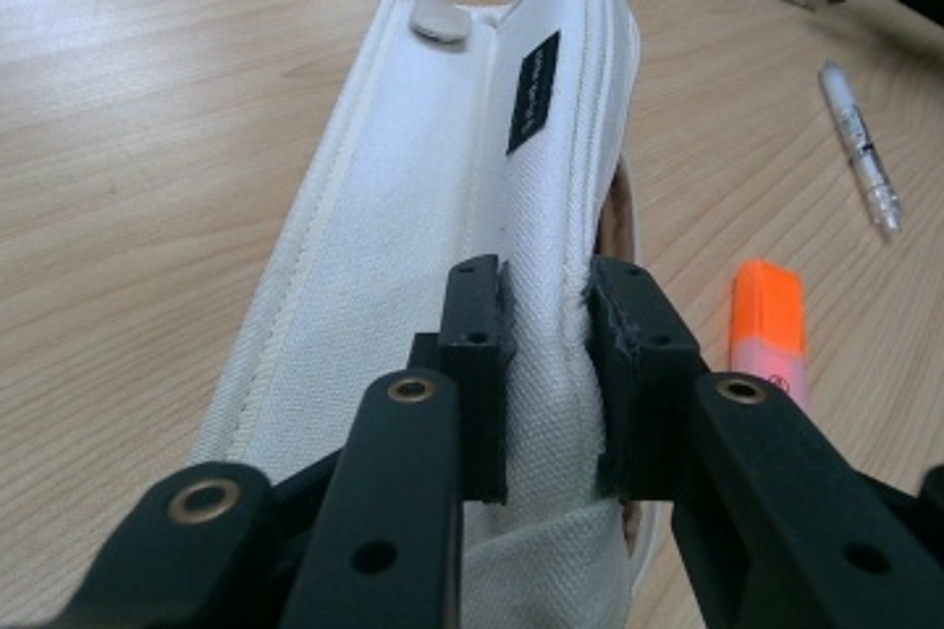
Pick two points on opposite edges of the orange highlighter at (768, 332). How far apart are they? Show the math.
True size ≈ 2.5 cm
Edge pixels: (730, 332), (803, 332)
Size in pixels = 803 − 730 = 73 px
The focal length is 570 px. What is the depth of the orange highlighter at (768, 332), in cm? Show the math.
Depth = focal length × true size / size in pixels = 570 × 2.5 / 73 = 19.5 cm
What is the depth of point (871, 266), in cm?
25.4
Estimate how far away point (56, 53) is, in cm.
21.3
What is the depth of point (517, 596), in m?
0.092
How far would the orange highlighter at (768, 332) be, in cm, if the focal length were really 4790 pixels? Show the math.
Depth = focal length × true size / size in pixels = 4790 × 2.5 / 73 = 164.0 cm
